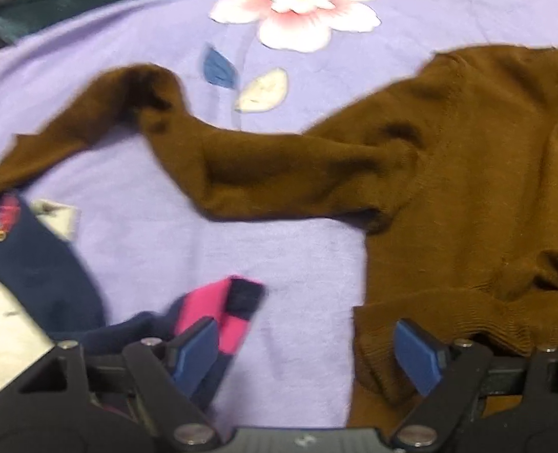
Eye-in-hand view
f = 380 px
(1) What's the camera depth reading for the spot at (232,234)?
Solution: 23.2 cm
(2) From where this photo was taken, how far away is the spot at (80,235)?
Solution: 23.9 cm
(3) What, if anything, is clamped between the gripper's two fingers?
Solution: Nothing
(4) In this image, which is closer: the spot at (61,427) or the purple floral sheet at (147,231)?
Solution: the spot at (61,427)
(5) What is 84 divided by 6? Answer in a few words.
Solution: Fourteen
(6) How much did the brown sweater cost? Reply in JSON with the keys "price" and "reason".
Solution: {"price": null, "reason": "The photo doesn't show what the sweater cost."}
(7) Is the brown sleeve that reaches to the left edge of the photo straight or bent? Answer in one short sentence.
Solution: The sleeve is bent.
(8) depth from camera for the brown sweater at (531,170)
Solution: 21.7 cm
